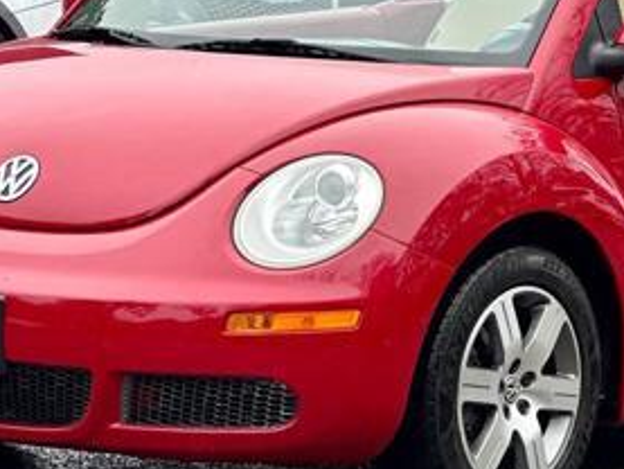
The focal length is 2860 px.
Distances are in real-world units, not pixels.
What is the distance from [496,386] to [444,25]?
0.89 m

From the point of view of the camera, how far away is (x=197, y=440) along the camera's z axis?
5617 mm

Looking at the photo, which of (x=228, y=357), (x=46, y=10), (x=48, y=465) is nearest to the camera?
(x=228, y=357)

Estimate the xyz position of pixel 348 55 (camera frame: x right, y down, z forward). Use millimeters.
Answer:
(78, -390, 6236)

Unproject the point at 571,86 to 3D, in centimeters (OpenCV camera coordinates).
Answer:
(56, -32, 622)

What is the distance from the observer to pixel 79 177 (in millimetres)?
5763

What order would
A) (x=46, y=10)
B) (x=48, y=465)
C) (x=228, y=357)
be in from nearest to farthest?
(x=228, y=357) → (x=48, y=465) → (x=46, y=10)

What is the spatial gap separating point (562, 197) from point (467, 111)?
10.6 inches

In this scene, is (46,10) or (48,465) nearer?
(48,465)

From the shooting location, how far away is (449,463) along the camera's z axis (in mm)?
5826

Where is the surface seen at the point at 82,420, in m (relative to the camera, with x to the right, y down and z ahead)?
(-0.45, 0.36, 5.63)

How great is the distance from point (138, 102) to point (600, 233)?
1029mm

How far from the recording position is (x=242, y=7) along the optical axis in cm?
664

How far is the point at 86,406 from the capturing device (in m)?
5.62

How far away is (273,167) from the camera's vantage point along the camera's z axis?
570 centimetres

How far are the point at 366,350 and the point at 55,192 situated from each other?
71 centimetres

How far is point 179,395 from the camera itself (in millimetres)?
5613

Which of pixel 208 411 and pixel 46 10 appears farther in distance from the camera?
pixel 46 10

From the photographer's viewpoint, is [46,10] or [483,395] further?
[46,10]

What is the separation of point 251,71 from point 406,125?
407 millimetres

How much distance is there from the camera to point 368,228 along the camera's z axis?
5.64 m

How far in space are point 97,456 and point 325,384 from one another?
1228 mm

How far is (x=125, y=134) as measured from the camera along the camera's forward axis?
5834mm
